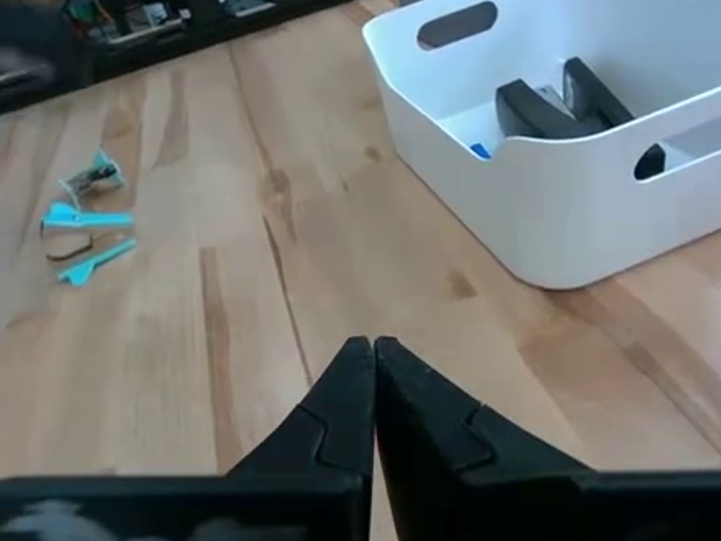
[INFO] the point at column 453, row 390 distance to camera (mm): 81
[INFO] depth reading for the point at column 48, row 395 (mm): 258
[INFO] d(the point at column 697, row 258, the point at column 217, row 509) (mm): 268
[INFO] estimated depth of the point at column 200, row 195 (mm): 375
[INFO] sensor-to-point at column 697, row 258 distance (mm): 246
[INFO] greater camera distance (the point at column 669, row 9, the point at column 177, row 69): point at column 177, row 69
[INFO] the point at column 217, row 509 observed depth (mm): 33
